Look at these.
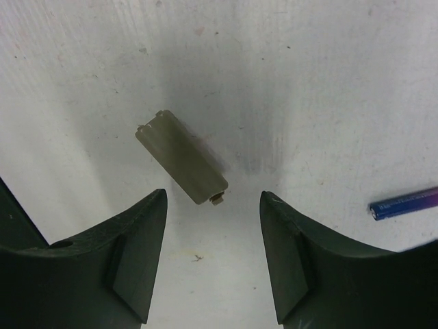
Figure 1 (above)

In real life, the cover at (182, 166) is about 6.1 centimetres long.
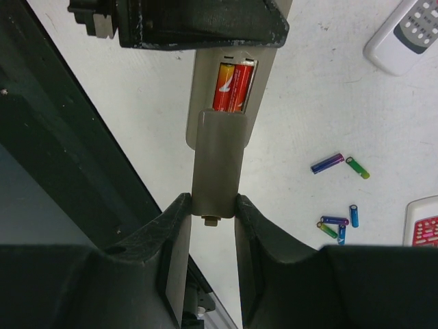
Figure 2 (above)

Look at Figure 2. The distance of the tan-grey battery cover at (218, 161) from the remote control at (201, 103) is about 5.7 centimetres.
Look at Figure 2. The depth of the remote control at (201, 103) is 17.5 centimetres.
